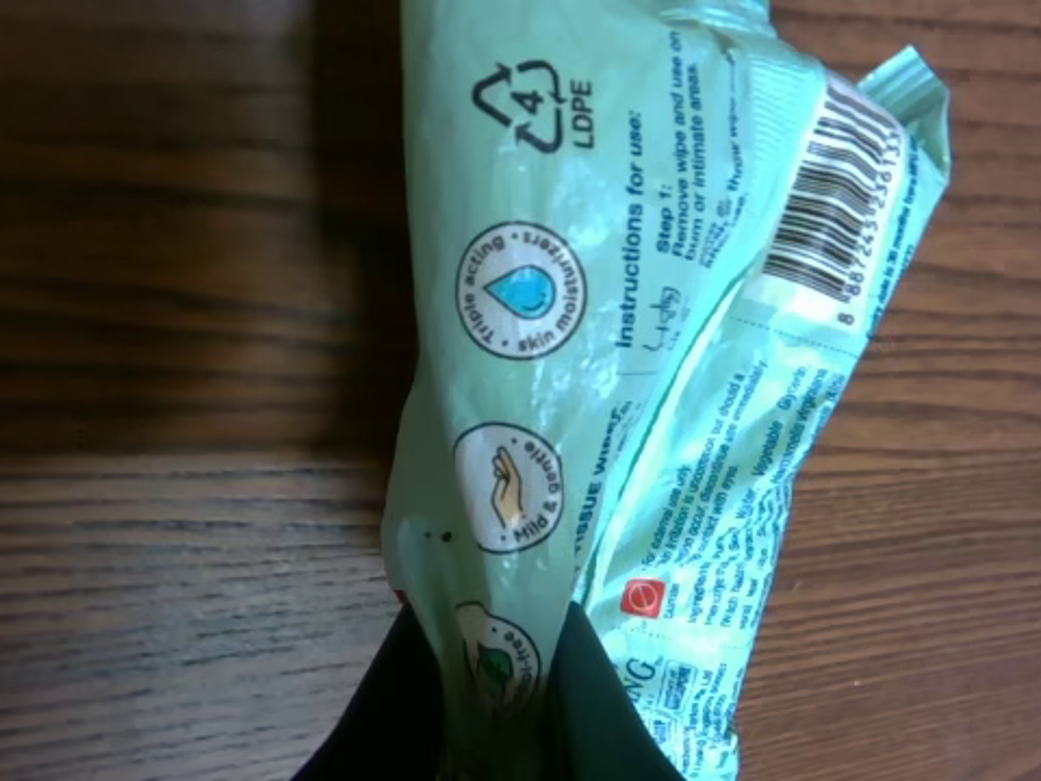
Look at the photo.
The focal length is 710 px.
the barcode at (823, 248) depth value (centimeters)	9.2
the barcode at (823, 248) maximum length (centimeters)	2.4
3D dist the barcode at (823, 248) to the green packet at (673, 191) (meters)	0.030
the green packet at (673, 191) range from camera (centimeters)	7.5
